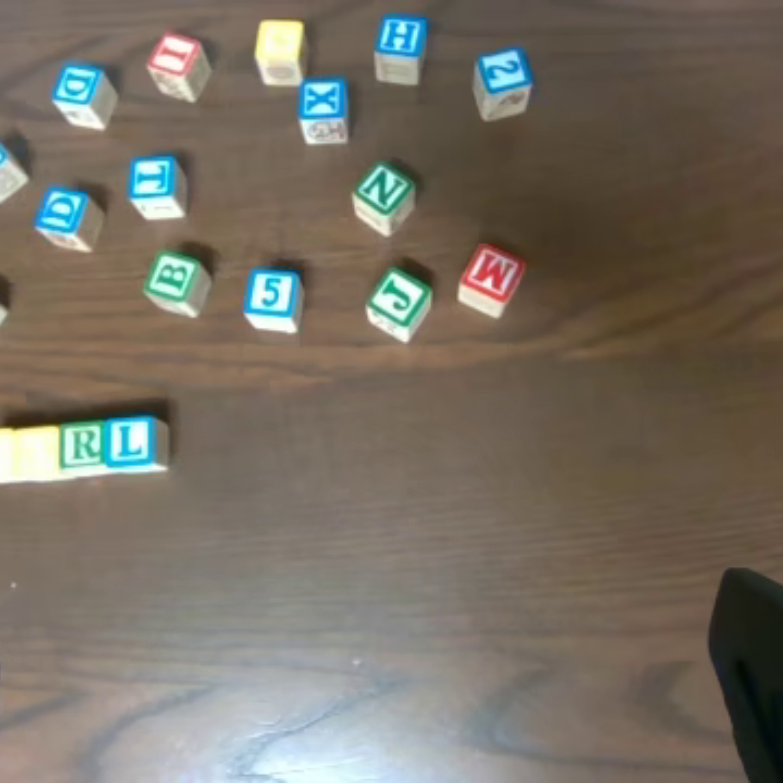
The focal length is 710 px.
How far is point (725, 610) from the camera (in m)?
0.093
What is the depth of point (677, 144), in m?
0.462
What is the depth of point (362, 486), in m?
0.436
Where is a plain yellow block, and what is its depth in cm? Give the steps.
Pixel: (38, 442)
Opposite edges: (37, 427), (43, 481)
Size in the image = √((43 − 37)² + (481 − 427)²) = 54 px
True size ≈ 3.4 cm
Distance from the camera = focal length × true size ÷ size in the image = 710 × 3.4 ÷ 54 = 44.7 cm
